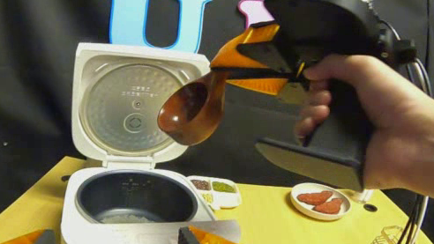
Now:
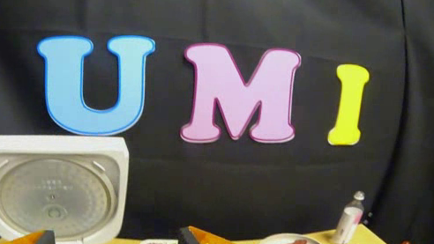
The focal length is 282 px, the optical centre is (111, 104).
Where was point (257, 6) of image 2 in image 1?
out of view
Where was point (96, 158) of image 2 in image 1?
[185, 67]
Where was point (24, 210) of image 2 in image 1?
[107, 119]
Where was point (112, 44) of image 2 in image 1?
out of view
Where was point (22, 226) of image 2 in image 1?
[100, 138]
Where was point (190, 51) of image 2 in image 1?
[243, 4]
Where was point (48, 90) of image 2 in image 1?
[112, 25]
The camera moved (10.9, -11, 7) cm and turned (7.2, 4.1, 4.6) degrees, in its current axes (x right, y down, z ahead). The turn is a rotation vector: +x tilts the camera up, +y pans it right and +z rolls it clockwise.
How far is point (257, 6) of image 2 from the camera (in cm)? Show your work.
Same point in image 1: out of view, so can't triangulate
Depth by eye ≈ 69.7 cm
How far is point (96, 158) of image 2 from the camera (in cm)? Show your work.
Same point in image 1: (185, 67)
Lens distortion: too large to triangulate
Depth by eye ≈ 41.6 cm
